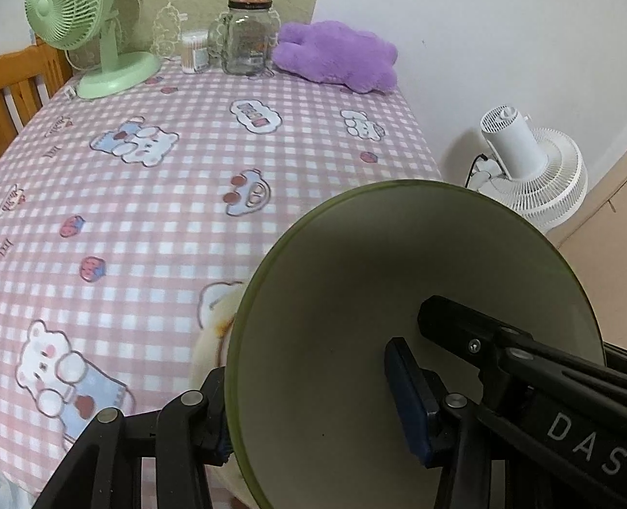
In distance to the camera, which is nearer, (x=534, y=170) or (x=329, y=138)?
(x=329, y=138)

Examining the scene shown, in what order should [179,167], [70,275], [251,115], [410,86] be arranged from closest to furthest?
1. [70,275]
2. [179,167]
3. [251,115]
4. [410,86]

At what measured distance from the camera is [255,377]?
7.0 centimetres

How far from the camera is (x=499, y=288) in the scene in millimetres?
105

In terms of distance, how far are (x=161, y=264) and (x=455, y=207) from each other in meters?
0.233

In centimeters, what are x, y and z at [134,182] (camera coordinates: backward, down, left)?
(-27.9, -8.1, 19.8)

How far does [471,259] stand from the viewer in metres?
0.108

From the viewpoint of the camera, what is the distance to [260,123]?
14.45 inches

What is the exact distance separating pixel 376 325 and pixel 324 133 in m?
0.329

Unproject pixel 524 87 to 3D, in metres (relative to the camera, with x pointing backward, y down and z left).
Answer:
(-0.512, -0.421, -0.516)

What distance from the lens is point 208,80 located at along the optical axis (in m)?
0.418

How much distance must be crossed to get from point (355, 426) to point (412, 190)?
87 millimetres

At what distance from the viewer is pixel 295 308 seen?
8.9 centimetres

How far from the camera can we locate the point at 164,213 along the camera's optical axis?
0.266 metres

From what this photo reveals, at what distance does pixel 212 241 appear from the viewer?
0.261 metres

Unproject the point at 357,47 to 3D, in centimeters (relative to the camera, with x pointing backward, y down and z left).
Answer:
(-41.8, -35.5, -7.1)

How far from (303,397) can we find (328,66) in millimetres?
505

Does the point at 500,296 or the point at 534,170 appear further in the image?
the point at 534,170

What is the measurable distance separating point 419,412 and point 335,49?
523mm

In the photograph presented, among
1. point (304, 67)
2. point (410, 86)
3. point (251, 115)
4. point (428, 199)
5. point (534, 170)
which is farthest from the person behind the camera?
point (410, 86)

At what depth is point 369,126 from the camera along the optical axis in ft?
1.366

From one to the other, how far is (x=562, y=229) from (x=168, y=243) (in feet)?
4.043

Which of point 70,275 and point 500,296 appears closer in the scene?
point 500,296
